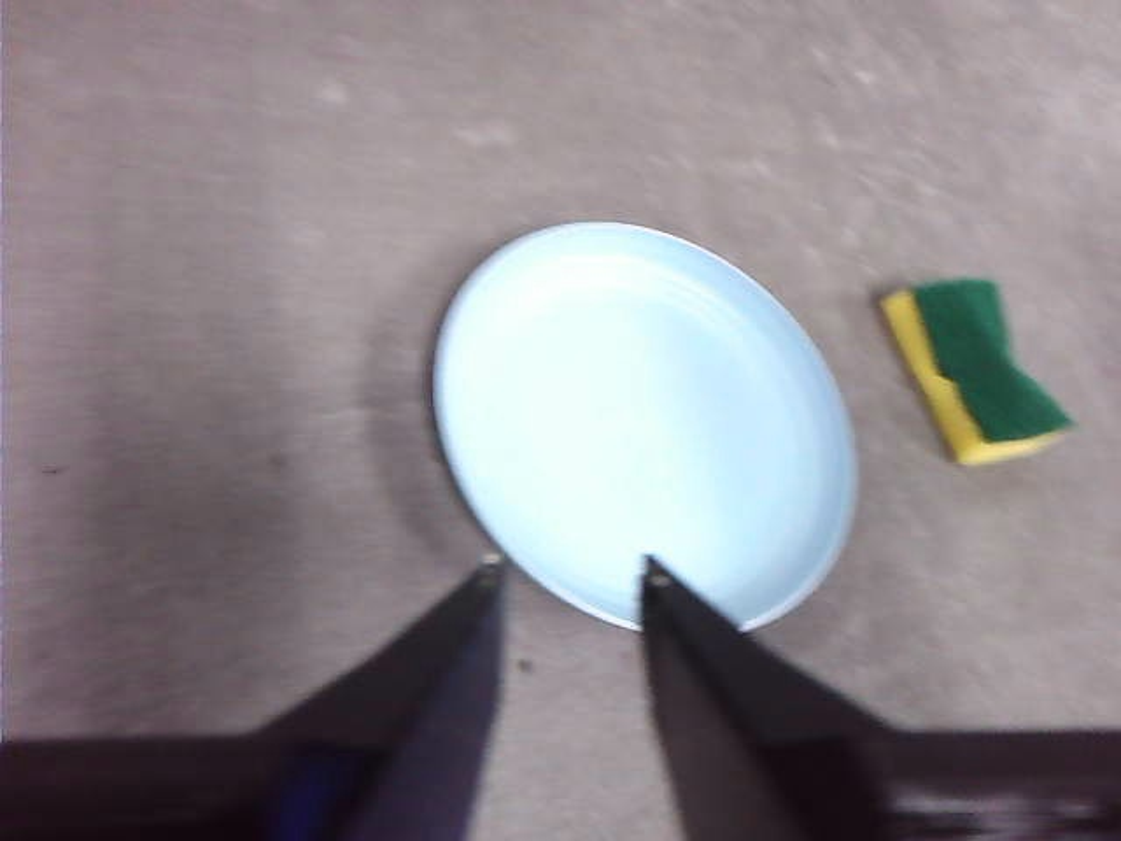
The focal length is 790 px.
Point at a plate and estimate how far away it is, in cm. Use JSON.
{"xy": [636, 407], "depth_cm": 37.5}
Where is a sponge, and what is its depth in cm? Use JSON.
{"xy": [994, 416], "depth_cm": 42.1}
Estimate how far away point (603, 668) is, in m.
0.32
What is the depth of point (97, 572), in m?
0.27
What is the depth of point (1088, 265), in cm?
58.8
